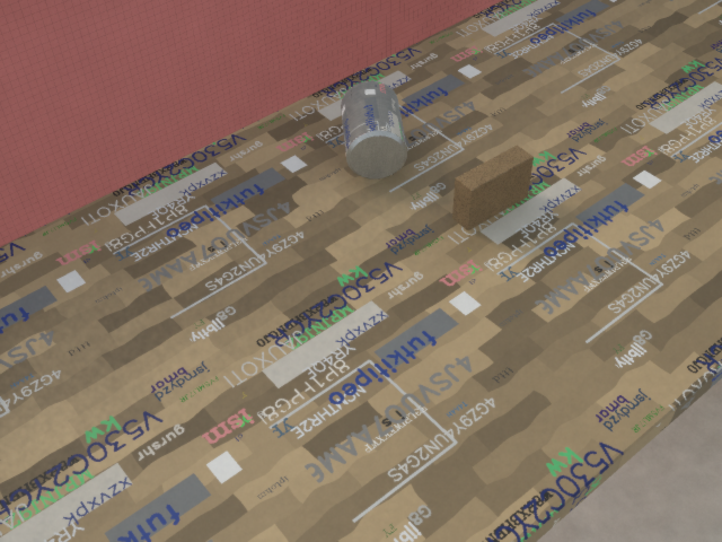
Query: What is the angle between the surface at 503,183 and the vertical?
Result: 0°
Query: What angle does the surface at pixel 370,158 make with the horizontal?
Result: 90°
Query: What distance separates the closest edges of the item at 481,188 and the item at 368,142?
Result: 9.0 cm
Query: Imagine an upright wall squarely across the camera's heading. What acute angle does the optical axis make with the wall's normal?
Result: 47°
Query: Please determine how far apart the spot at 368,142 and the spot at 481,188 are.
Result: 15.0 cm
